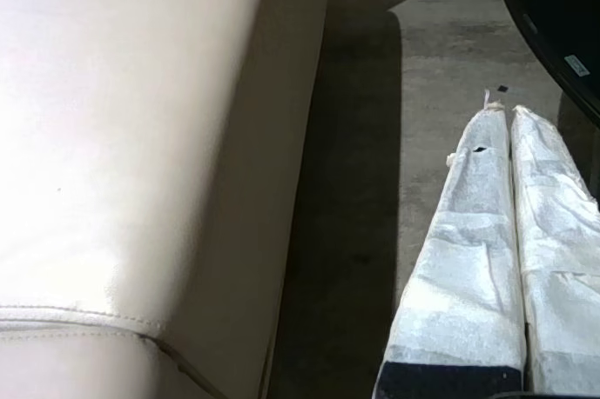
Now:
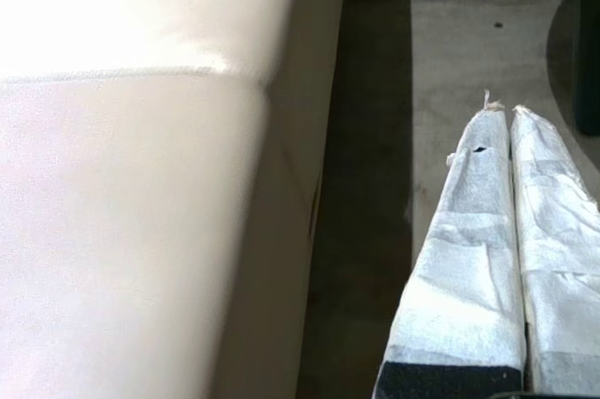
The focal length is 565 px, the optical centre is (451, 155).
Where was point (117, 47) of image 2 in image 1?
out of view
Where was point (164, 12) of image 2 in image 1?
[17, 208]
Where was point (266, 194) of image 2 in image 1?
out of view
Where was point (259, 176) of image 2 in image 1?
out of view
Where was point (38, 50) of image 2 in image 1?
out of view
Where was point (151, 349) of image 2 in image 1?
out of view
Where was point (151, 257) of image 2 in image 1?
out of view
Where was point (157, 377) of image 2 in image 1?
out of view
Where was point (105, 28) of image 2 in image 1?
out of view
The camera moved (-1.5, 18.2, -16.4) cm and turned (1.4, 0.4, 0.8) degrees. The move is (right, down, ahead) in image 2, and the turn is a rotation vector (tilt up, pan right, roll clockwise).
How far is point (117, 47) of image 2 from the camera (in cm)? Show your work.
In image 1: out of view, so can't triangulate
Depth by eye ≈ 49.4 cm
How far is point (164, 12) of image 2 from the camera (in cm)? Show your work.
In image 1: (17, 208)
Lens distortion: small
Without the rotation = (17, 208) rotated by (-1.4, -0.4, -0.8) degrees = (10, 228)
Shift in y = 228 − 12 = 216 px
Pixels from centre = 228 − 155 = 73 px
Depth = (focal length × move down − pixels from centre × move ahead) ÷ shift = (565 × 18.2 − 73 × (-16.4)) ÷ 216 = (10283 − (-1197.2)) ÷ 216 = 11480.2 ÷ 216 = 53.1 cm
